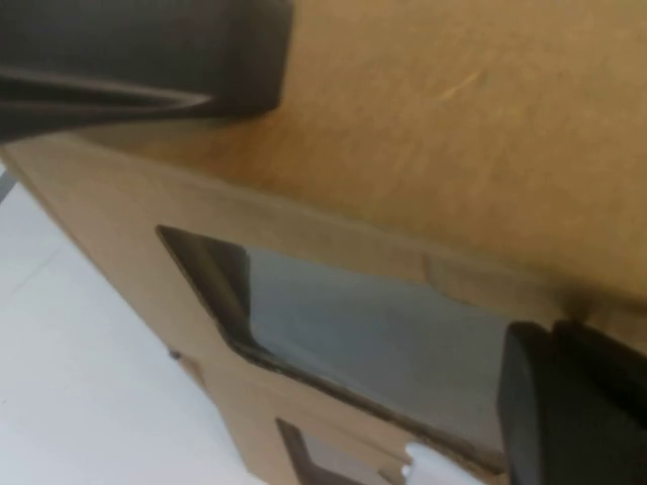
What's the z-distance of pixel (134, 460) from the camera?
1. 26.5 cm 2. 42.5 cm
2
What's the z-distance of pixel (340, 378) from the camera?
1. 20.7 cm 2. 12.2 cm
1
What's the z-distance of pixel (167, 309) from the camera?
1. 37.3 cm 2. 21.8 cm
2
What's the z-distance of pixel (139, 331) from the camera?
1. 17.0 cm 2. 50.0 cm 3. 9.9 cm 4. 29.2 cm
2
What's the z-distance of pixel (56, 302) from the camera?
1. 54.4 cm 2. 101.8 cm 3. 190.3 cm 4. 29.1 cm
1
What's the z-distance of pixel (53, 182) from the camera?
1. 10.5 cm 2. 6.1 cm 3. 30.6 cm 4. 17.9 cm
4
